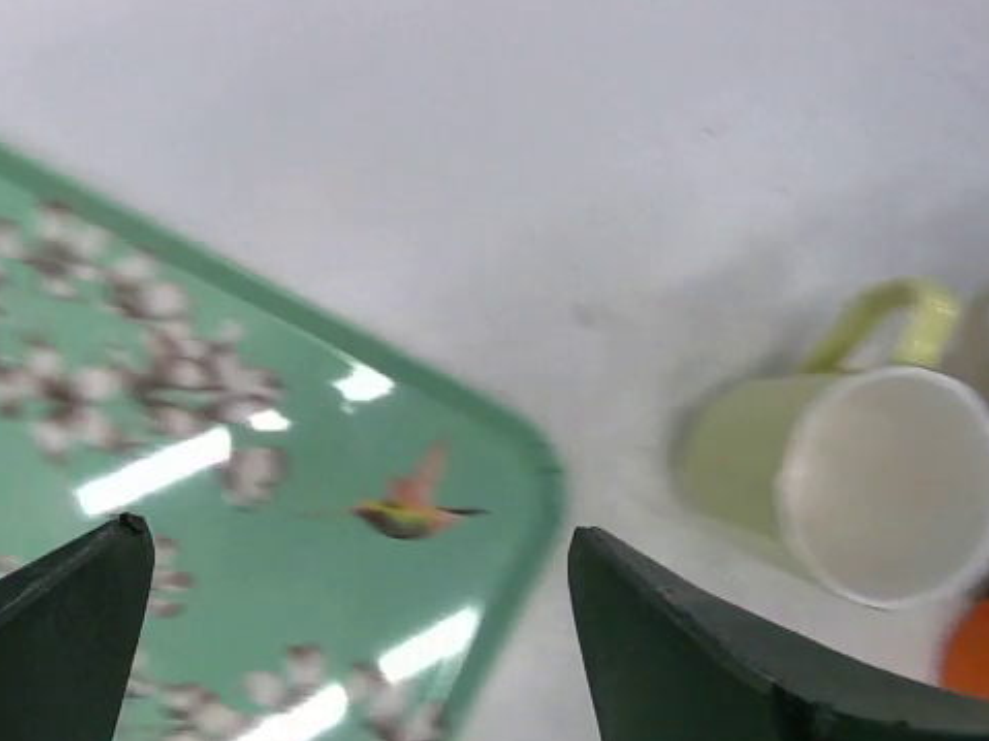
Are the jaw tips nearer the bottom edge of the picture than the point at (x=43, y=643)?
no
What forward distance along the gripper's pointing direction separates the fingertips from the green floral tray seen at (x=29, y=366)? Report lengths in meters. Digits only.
0.167
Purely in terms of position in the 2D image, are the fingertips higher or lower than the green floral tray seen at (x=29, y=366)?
lower
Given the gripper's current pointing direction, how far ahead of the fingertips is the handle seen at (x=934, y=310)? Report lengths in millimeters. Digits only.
136
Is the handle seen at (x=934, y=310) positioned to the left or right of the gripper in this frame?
right
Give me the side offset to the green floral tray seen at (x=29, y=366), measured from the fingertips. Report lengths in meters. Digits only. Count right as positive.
-0.151
